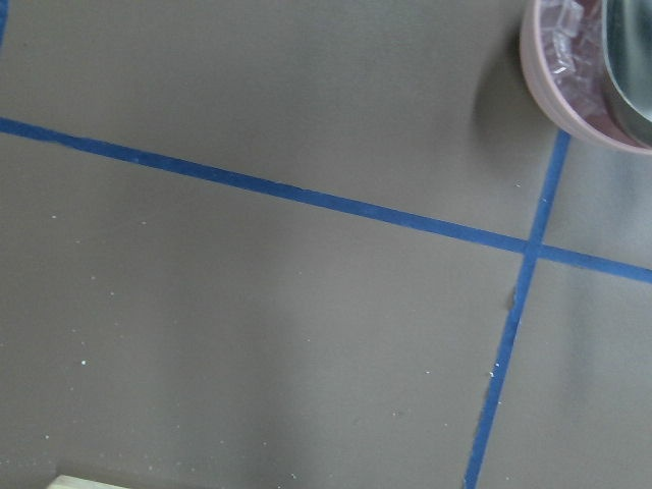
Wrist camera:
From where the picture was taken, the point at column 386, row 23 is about 13 in away.
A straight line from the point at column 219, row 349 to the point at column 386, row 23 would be 10 in long.
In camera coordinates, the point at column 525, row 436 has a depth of 14 in.
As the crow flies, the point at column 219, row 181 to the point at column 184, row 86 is 3 in.
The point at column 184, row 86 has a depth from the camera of 13 in.
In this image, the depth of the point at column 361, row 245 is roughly 13 in.
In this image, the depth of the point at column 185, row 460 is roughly 14 in.
